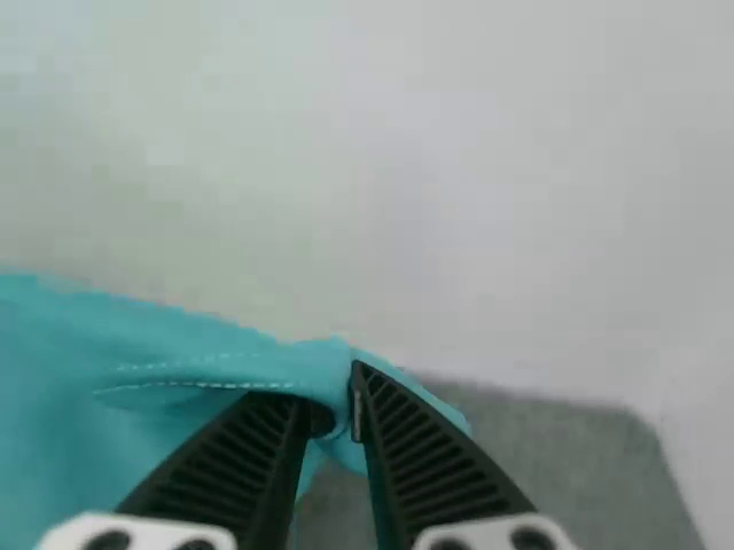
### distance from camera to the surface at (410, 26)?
The camera is 320 millimeters from the surface at (410, 26).

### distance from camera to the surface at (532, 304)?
The camera is 481 millimeters from the surface at (532, 304).

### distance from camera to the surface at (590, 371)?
The camera is 553 millimeters from the surface at (590, 371).

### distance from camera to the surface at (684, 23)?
The camera is 326 millimeters from the surface at (684, 23).

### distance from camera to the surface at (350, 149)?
The camera is 369 millimeters from the surface at (350, 149).

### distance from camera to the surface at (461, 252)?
The camera is 435 millimeters from the surface at (461, 252).

